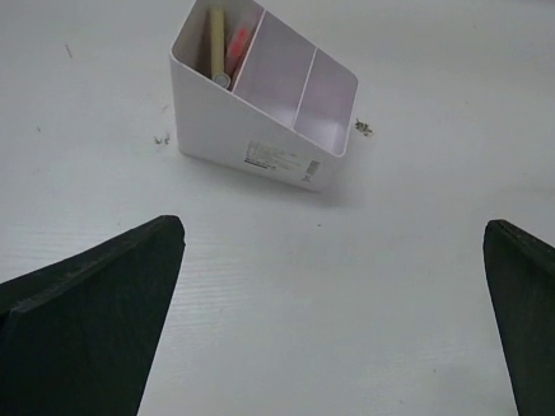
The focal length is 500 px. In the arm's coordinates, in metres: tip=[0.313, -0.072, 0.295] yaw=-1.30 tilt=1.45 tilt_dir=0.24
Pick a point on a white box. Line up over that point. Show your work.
White box: at (270, 131)
Spot straight below the gripper: (241, 379)
Offset right in the image: about -0.006 m (measured in the arm's xy plane; from this camera angle, the point appears right of the landing spot)
Offset up in the image: about 0.170 m
Image right, in the arm's axes = (cos(yaw), sin(yaw)) = (cos(-1.30), sin(-1.30)) = (0.267, -0.964)
Image up, in the arm's axes = (-sin(yaw), cos(yaw)) = (0.964, 0.267)
Move = offset right * image right + offset up * image up = -0.006 * (0.267, -0.964) + 0.170 * (0.964, 0.267) = (0.162, 0.051) m
Goal = tip + move = (0.313, -0.072) + (0.162, 0.051) = (0.475, -0.021) m
Length of the move = sqrt(0.162^2 + 0.051^2) = 0.170 m
Lined up already (within 0.02 m)? 0.170 >= 0.02, so no
